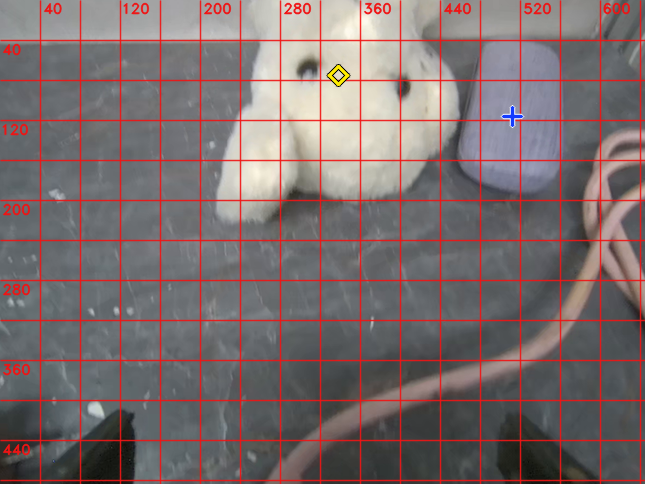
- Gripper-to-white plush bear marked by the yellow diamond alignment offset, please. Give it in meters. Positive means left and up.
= [-0.007, 0.064]
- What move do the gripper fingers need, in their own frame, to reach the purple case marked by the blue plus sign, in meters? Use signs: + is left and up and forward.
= [-0.121, 0.036, 0.179]
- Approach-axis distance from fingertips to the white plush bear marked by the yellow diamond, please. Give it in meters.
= 0.137
